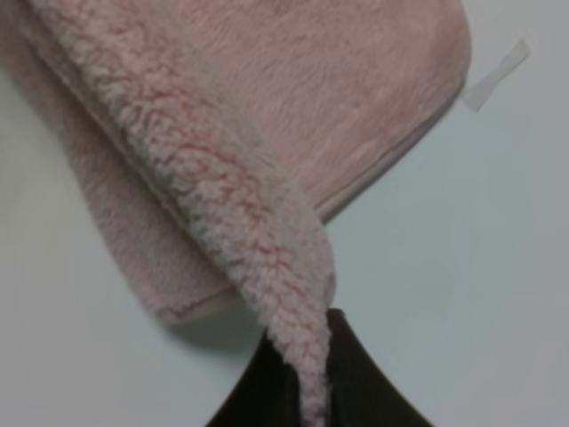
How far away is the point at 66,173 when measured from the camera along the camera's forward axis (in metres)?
0.223

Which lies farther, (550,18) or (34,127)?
(550,18)

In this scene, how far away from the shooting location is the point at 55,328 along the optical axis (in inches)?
8.68

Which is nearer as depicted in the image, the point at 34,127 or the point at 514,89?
the point at 34,127

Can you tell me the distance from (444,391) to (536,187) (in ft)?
0.339

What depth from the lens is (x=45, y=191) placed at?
0.726 ft

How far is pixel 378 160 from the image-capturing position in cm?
23.4

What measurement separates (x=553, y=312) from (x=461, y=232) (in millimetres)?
58

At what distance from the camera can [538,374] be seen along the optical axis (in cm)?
25.2

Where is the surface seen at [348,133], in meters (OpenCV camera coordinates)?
(0.025, -0.033, 0.225)

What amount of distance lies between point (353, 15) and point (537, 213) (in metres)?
0.124

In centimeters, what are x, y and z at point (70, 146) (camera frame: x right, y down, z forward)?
(-8.4, -2.7, 21.2)

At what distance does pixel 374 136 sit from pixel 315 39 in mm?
47

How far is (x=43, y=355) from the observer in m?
0.219

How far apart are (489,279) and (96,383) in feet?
0.579

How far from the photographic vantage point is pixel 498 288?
9.86 inches

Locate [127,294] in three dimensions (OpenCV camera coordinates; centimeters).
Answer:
(-6.6, 3.3, 22.5)

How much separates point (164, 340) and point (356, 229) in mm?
95

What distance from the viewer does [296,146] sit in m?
0.221

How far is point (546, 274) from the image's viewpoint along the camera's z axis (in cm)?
25.4
